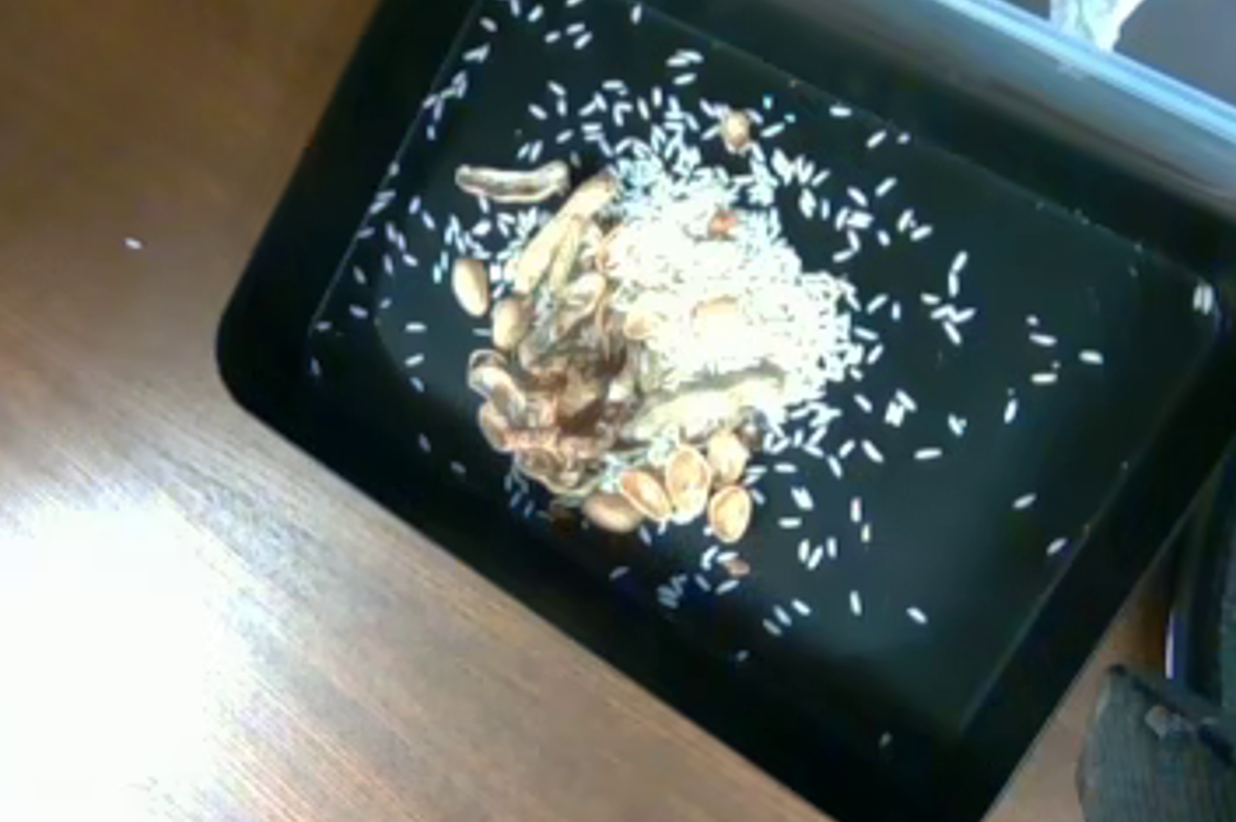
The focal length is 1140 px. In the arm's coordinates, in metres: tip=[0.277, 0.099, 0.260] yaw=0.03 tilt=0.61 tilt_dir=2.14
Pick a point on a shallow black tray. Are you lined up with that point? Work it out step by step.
Shallow black tray: at (933, 743)
Where the gripper would land, going straight down: (834, 490)
Error right in the image ≈ 0.028 m
Error up in the image ≈ -0.074 m
Image right, in the arm's axes = (cos(yaw), sin(yaw)) = (cos(0.03), sin(0.03)) = (1.000, 0.030)
Image up, in the arm's axes = (-sin(yaw), cos(yaw)) = (-0.030, 1.000)
Move = error right · image right + error up · image up = 0.028 · (1.000, 0.030) + (-0.074) · (-0.030, 1.000) = (0.030, -0.073) m
New position = tip + move = (0.277, 0.099) + (0.030, -0.073) = (0.307, 0.026) m
Distance to move = √(0.030² + (-0.073)²) = 0.079 m
Lined up (within 0.02 m)? 0.079 ≥ 0.02, so no
